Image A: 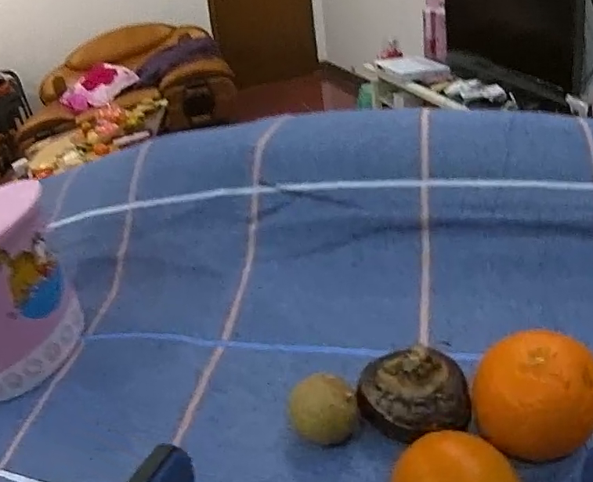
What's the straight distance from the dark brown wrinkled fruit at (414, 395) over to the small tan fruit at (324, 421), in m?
Measured in 3D, the distance from the dark brown wrinkled fruit at (414, 395) to the small tan fruit at (324, 421) is 0.032 metres.

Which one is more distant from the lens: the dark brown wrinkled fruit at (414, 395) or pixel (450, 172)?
Of the pair the dark brown wrinkled fruit at (414, 395) and pixel (450, 172), the one farther out is pixel (450, 172).

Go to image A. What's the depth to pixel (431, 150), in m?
The distance from the camera to pixel (431, 150) is 0.239 metres.

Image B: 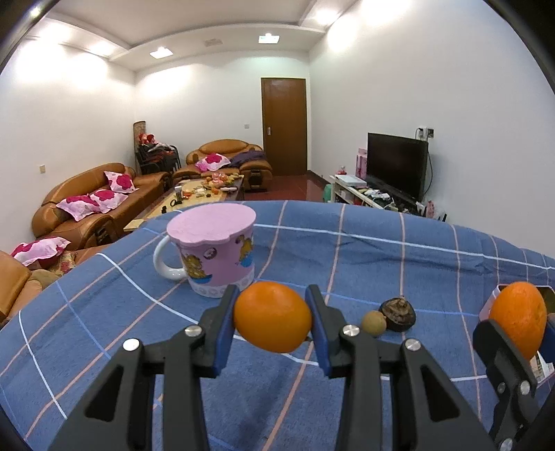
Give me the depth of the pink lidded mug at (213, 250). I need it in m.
The image puts the pink lidded mug at (213, 250) at a depth of 0.200 metres.

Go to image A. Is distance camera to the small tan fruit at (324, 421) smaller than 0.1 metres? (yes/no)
no

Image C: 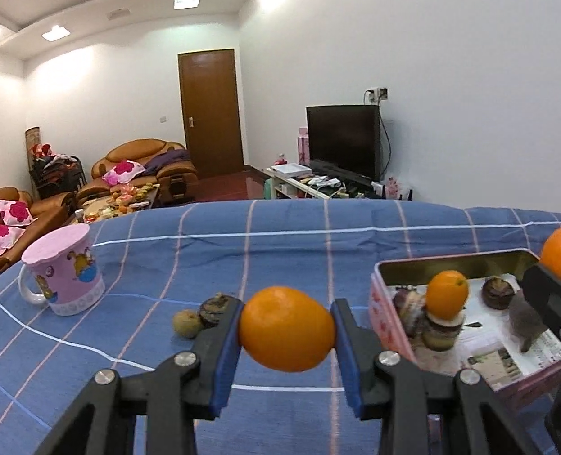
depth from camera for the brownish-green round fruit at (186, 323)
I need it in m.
Measured from the camera, the brownish-green round fruit at (186, 323) is 0.216 metres away.

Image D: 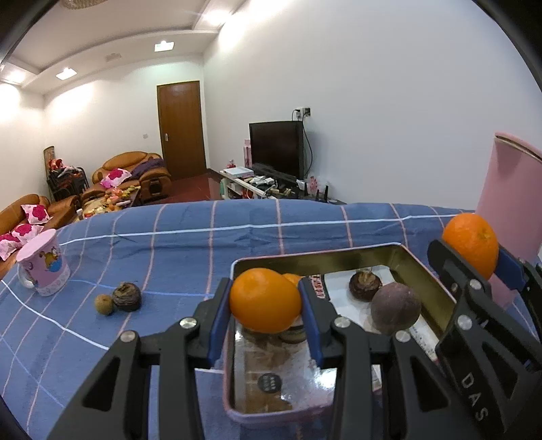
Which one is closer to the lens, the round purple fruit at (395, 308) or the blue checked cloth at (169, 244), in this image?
Measured from the camera, the closer of the round purple fruit at (395, 308) and the blue checked cloth at (169, 244) is the round purple fruit.

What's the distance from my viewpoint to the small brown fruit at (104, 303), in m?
The image puts the small brown fruit at (104, 303) at a depth of 0.176 metres.

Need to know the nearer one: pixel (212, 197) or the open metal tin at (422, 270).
Depth-wise, of pixel (212, 197) and the open metal tin at (422, 270), the nearer is the open metal tin at (422, 270).

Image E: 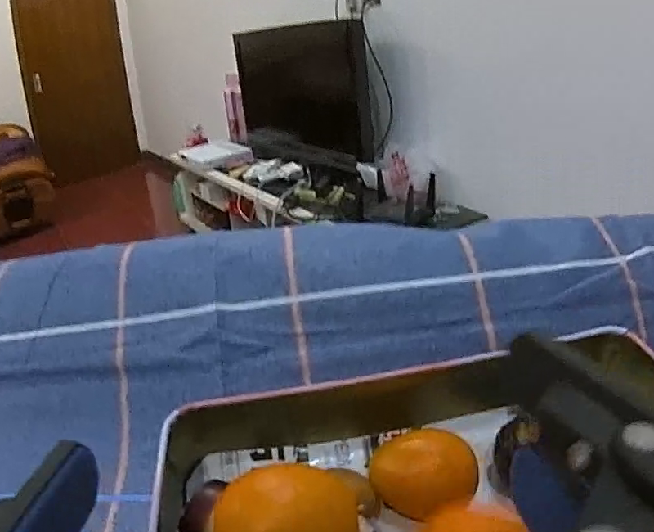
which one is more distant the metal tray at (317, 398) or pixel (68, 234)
Given the metal tray at (317, 398) and pixel (68, 234), the farther one from the lens is pixel (68, 234).

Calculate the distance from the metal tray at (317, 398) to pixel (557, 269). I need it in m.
Between the metal tray at (317, 398) and pixel (557, 269), the distance is 0.144 metres.

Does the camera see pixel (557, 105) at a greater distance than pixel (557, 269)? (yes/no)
yes

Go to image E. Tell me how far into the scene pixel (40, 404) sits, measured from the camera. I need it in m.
From the lens, pixel (40, 404) is about 0.219 metres away.

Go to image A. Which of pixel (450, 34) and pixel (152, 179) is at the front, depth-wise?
Comparing pixel (450, 34) and pixel (152, 179), the smaller distance from the camera belongs to pixel (152, 179).

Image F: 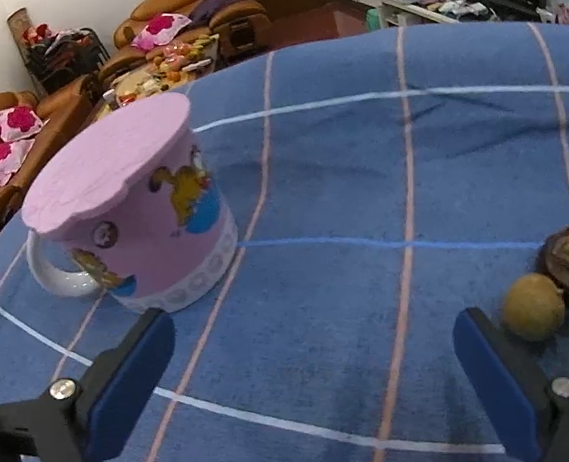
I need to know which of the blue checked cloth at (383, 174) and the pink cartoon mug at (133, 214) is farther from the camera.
Seen from the camera, of the blue checked cloth at (383, 174) and the pink cartoon mug at (133, 214) the further one is the blue checked cloth.

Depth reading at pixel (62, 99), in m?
From where the picture was taken, pixel (62, 99) is about 2.547 metres away.

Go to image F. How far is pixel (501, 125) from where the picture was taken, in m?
Measured from the camera, pixel (501, 125) is 0.165 metres away.

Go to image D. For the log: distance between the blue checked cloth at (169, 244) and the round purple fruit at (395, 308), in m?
The direct distance between the blue checked cloth at (169, 244) and the round purple fruit at (395, 308) works out to 0.275 metres.

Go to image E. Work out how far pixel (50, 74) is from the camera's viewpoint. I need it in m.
From the lens, pixel (50, 74) is about 3.422 metres away.

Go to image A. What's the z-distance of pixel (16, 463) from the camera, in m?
Along the camera's viewing axis, pixel (16, 463) is 0.173 metres out.

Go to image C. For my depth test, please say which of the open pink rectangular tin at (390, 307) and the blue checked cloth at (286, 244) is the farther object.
Of the open pink rectangular tin at (390, 307) and the blue checked cloth at (286, 244), the one with the larger depth is the blue checked cloth.

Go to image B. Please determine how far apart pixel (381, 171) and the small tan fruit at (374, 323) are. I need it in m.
The distance from pixel (381, 171) to the small tan fruit at (374, 323) is 1.847 metres.

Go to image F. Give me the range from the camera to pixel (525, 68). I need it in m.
The range from the camera to pixel (525, 68) is 0.157 metres.

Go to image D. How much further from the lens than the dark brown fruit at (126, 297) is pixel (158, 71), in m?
Measured from the camera, pixel (158, 71) sits behind the dark brown fruit at (126, 297) by 2.583 metres.

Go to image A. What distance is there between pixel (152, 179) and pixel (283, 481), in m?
The real-world distance between pixel (152, 179) and pixel (283, 481) is approximately 0.208 metres.

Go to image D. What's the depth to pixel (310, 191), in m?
The estimated depth of pixel (310, 191) from the camera is 1.381 metres.

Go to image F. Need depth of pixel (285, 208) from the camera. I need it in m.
The estimated depth of pixel (285, 208) from the camera is 0.209 metres.

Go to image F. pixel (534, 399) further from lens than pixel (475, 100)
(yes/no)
no

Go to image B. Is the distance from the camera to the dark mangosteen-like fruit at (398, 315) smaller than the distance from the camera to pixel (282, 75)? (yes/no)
yes

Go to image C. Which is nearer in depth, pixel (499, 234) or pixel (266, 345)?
Between pixel (499, 234) and pixel (266, 345), the one more in the foreground is pixel (266, 345).

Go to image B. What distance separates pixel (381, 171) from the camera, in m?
The camera is separated from pixel (381, 171) by 1.647 metres.

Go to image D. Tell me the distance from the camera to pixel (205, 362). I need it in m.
The distance between the lens and pixel (205, 362) is 0.063 metres.

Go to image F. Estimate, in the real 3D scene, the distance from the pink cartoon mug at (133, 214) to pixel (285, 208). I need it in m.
Between the pink cartoon mug at (133, 214) and pixel (285, 208), the distance is 0.093 metres.

